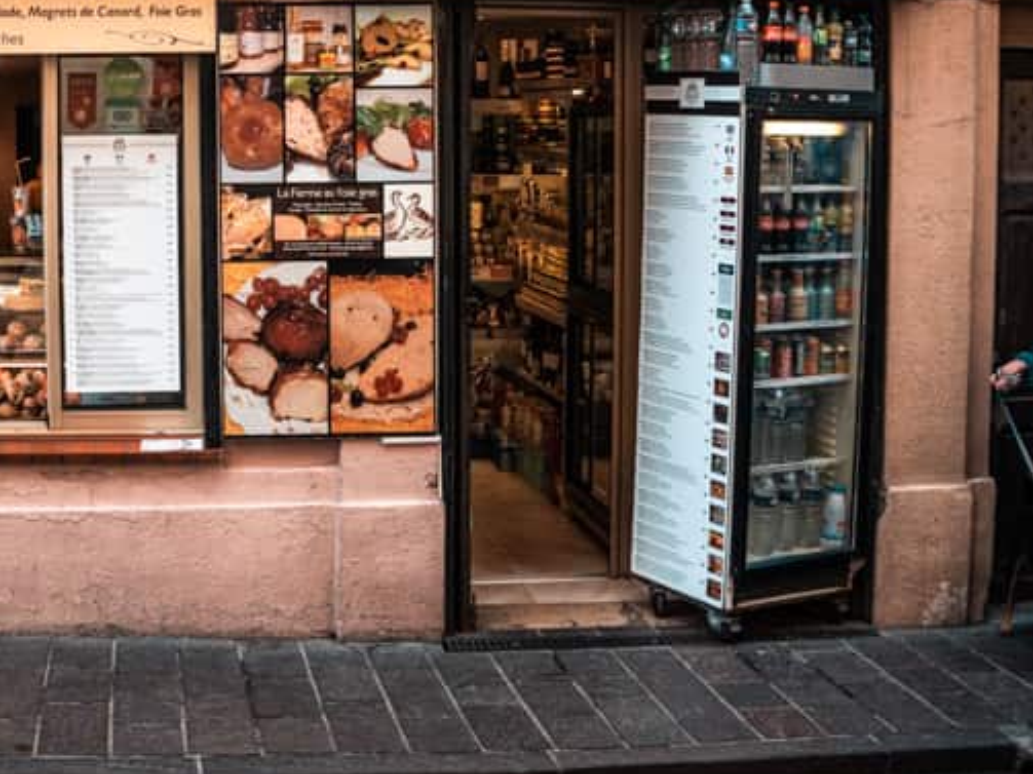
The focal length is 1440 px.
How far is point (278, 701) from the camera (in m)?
6.293
